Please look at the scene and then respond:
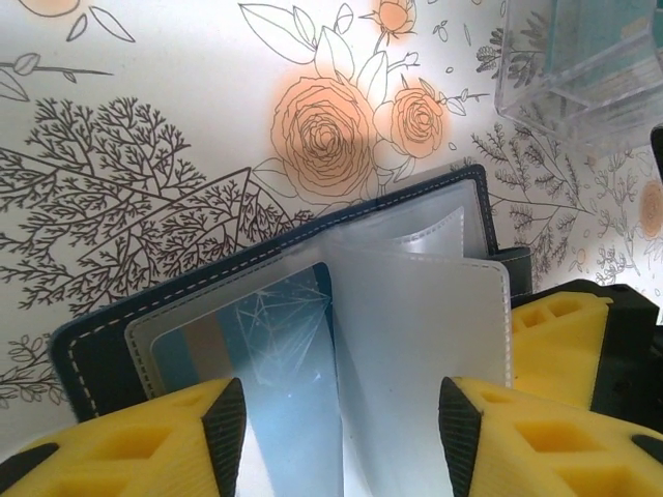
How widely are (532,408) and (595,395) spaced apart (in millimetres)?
98

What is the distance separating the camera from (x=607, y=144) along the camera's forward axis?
207 mm

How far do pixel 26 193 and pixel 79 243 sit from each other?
15 millimetres

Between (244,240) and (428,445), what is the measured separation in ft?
0.25

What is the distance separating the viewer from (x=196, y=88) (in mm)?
108

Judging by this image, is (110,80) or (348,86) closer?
(110,80)

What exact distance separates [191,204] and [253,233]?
0.064 feet

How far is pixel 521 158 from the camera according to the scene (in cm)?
18.9

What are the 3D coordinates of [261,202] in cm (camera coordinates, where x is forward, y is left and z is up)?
(12.0, 2.2, 1.4)

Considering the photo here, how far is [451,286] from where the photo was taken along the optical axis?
0.312 ft

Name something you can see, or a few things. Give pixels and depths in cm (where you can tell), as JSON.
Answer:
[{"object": "clear plastic box", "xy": [580, 62]}, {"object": "navy cover", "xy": [105, 343], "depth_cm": 9.6}, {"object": "blue credit card", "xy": [281, 343], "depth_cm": 12.3}]

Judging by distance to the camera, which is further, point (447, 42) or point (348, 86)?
point (447, 42)

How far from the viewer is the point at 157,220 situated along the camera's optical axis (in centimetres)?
10.5

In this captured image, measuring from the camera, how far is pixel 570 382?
0.14 m

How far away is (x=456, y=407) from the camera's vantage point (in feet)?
0.27

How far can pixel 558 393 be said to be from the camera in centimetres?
14.6

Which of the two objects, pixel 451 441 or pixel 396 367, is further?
pixel 396 367

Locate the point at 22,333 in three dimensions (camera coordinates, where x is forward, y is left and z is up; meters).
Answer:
(0.091, 0.071, -0.019)
